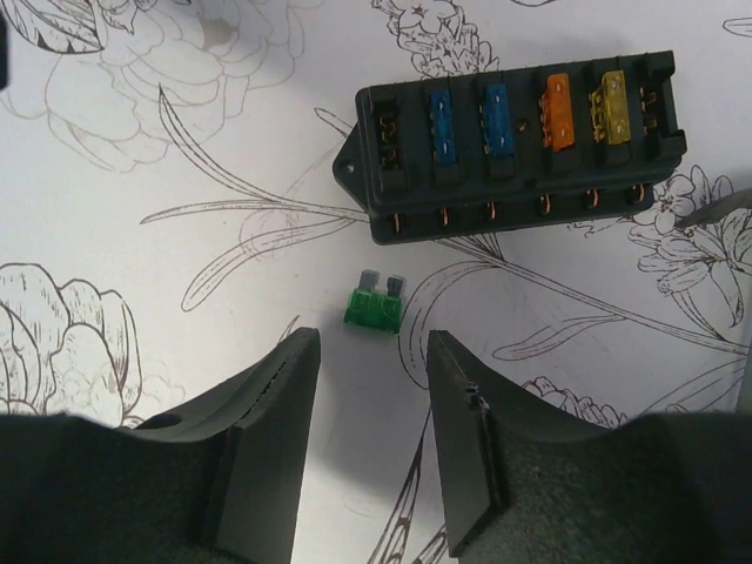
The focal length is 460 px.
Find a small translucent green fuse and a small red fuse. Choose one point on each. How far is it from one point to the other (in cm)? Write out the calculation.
Small translucent green fuse: pixel (371, 308), depth: about 15.6 cm
Small red fuse: pixel (557, 122), depth: about 12.4 cm
Gap in the image plane: about 7.2 cm
Depth gap = 15.6 - 12.4 = 3.2 cm
Total distance = sqrt(gap in the image plane^2 + depth gap^2) = sqrt(7.2^2 + 3.2^2) = 7.9 cm
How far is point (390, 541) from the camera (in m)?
0.157
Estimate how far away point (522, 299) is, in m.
0.159
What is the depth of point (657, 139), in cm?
12.7
